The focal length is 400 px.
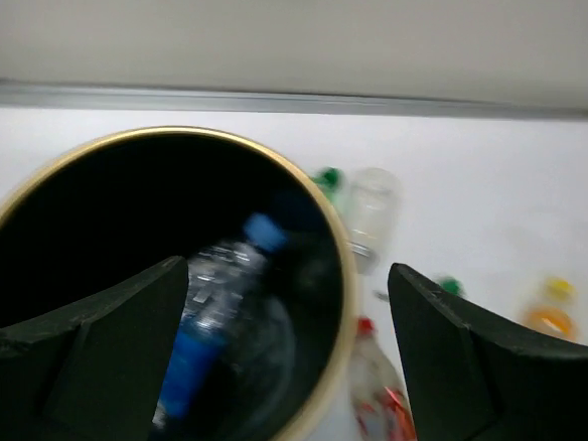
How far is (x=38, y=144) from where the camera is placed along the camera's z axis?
553 mm

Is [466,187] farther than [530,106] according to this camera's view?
No

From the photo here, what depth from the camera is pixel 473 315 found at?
0.294 ft

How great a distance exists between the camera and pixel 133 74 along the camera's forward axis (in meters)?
0.614

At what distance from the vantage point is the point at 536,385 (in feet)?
0.176

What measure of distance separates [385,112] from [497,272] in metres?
0.313

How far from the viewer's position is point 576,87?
0.698 meters

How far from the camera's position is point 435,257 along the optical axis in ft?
1.819

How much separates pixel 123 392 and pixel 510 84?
2.544ft

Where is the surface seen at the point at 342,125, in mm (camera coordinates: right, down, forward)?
(80, -154, 643)

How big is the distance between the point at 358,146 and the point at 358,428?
0.400 meters

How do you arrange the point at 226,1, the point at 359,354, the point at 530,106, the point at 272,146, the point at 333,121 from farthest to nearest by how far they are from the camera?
the point at 530,106 > the point at 333,121 > the point at 272,146 > the point at 226,1 > the point at 359,354

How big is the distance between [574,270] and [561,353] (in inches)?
25.20

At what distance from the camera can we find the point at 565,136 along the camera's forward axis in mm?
701

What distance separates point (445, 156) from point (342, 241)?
457 mm

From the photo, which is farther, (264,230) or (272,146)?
(272,146)

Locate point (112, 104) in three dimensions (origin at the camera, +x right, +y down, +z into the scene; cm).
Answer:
(-27.5, -17.6, 60.3)

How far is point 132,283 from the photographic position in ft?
0.376

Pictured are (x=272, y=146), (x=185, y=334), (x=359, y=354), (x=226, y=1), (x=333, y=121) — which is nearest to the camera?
(x=185, y=334)

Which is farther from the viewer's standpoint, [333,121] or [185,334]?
[333,121]

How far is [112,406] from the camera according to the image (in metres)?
0.093

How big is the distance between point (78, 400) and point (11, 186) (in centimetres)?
55.1

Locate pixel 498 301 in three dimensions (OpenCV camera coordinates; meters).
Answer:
(0.283, 0.112, 0.536)
